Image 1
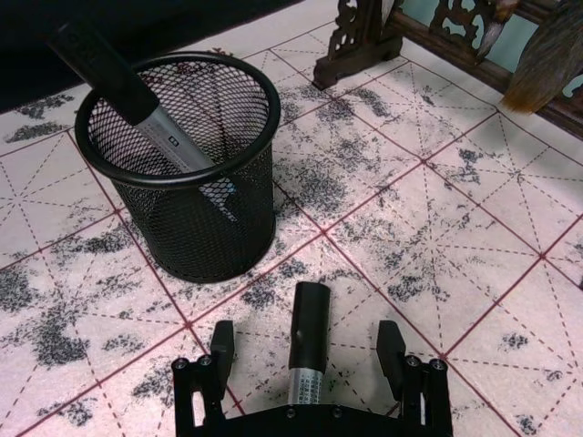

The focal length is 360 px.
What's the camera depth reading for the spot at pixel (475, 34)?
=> Approximately 9.5in.
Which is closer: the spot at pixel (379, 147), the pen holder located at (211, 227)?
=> The pen holder located at (211, 227).
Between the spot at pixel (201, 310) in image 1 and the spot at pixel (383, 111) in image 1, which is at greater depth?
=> The spot at pixel (383, 111) in image 1.
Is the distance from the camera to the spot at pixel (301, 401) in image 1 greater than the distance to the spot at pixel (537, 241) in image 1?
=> No.
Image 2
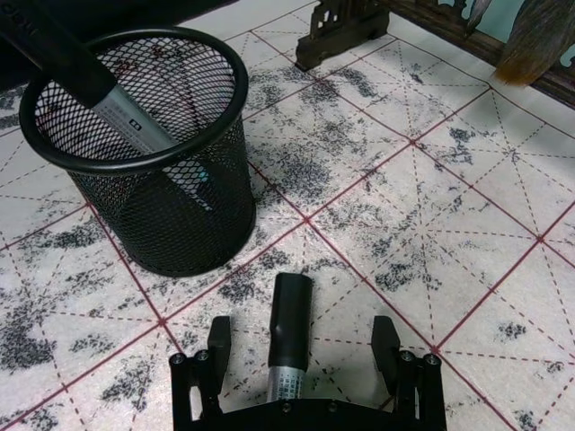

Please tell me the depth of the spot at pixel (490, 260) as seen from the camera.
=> Approximately 8.0in.
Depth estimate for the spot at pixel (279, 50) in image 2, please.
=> Approximately 12.5in.
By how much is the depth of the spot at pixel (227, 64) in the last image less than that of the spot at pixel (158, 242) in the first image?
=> 1.2in.
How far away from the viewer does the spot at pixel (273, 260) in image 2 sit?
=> Approximately 8.0in.
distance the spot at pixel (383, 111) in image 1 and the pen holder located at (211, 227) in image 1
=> Approximately 7.9in.
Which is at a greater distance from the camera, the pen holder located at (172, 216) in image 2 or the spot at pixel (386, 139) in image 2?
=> The spot at pixel (386, 139) in image 2.
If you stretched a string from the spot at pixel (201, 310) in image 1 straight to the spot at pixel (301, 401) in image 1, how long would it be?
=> Approximately 2.9in.
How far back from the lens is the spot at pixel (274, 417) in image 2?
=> Approximately 4.0in.
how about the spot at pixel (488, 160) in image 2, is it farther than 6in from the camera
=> Yes.
